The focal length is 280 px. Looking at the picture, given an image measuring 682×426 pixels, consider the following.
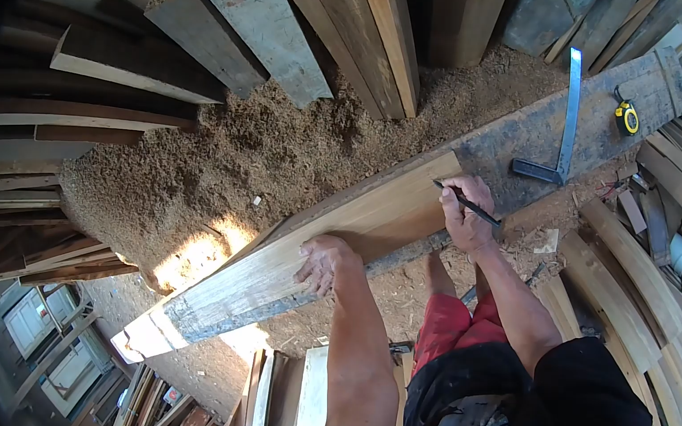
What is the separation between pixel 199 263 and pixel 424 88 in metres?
1.187

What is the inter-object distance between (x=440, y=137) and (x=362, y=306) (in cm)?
70.8

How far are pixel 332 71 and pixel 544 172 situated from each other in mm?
634

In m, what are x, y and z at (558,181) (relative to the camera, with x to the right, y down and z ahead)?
(0.425, -0.064, 0.413)

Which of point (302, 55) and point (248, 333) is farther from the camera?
point (248, 333)

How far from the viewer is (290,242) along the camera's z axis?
556mm

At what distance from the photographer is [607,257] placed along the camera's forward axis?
0.818 m

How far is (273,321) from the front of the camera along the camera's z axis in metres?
1.625

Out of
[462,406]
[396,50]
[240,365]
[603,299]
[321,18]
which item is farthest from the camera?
[240,365]

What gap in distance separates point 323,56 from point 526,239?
3.697 feet

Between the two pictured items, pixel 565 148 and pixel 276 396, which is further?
pixel 276 396

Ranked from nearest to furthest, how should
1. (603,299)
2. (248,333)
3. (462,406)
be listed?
(462,406) → (603,299) → (248,333)

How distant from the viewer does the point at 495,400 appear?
0.291 m

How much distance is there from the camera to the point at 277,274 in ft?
1.924

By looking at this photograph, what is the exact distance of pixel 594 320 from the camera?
747 millimetres

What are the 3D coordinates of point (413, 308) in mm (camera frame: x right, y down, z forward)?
(359, 488, 1297)

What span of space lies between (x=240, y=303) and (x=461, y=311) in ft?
2.002

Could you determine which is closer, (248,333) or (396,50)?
(396,50)

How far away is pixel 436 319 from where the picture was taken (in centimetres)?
69.3

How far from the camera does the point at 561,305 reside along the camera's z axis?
0.951 metres

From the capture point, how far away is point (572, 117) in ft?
1.218

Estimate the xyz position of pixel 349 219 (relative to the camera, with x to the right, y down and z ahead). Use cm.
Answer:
(1.6, 1.3, 50.8)

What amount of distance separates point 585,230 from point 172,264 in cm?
204.6
